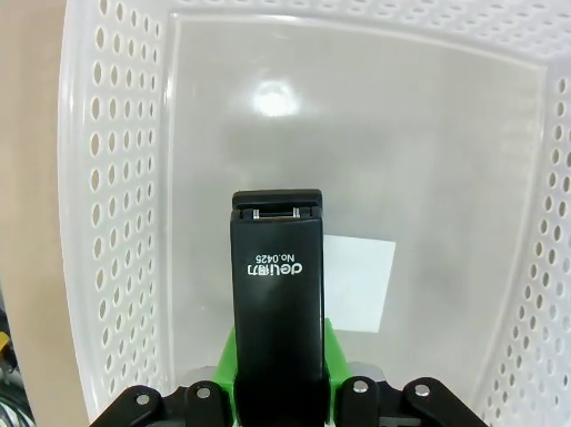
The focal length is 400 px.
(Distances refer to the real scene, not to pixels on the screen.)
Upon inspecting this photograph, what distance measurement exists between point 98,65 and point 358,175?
120 millimetres

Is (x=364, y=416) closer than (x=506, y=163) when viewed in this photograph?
Yes

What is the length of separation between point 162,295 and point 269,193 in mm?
105

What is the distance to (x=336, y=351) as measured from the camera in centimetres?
12.5

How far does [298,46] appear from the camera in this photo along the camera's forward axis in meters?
0.170

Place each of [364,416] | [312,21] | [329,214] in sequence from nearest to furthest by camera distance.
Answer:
1. [364,416]
2. [312,21]
3. [329,214]

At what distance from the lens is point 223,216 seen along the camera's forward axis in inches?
7.50

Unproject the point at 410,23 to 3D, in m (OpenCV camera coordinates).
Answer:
(0.056, -0.085, 0.161)

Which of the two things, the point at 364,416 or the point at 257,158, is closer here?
the point at 364,416

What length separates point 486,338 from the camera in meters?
0.204

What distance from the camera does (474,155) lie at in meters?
0.180

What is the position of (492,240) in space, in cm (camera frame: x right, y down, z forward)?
(10.7, 1.3, 19.0)

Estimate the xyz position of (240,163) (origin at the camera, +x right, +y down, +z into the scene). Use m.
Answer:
(-0.021, -0.023, 0.184)

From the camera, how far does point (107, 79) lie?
12.4 cm

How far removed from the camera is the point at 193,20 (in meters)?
0.167

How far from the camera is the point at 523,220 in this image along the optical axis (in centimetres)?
18.7

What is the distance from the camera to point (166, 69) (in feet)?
0.557

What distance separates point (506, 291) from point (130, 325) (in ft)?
0.630

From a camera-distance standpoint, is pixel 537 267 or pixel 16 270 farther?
pixel 16 270

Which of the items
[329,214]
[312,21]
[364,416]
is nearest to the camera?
[364,416]

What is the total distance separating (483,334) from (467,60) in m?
0.147

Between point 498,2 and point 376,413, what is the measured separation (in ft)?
0.464

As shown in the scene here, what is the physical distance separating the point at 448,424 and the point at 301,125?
135 mm
